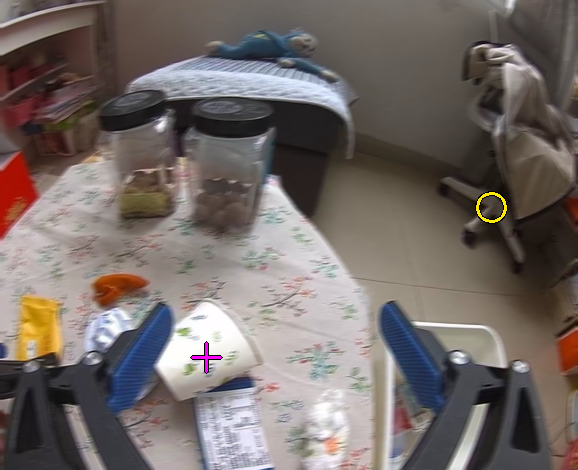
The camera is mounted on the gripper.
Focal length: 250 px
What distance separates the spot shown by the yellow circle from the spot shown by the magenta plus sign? Looks like 118.8 cm.
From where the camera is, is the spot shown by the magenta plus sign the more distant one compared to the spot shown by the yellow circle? No
